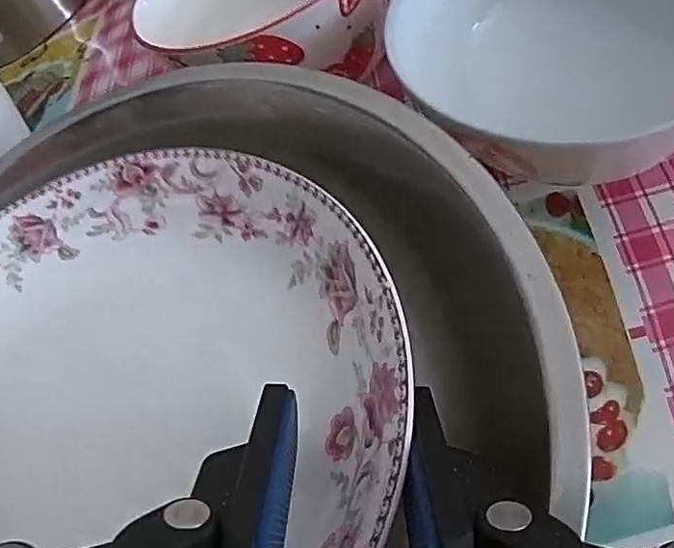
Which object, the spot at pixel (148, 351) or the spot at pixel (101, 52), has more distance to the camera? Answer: The spot at pixel (101, 52)
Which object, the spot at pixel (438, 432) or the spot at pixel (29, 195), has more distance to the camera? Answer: The spot at pixel (29, 195)
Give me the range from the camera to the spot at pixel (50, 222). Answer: 186 millimeters
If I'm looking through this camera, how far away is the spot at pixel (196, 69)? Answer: 184 millimeters
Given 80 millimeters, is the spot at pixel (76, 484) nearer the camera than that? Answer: No
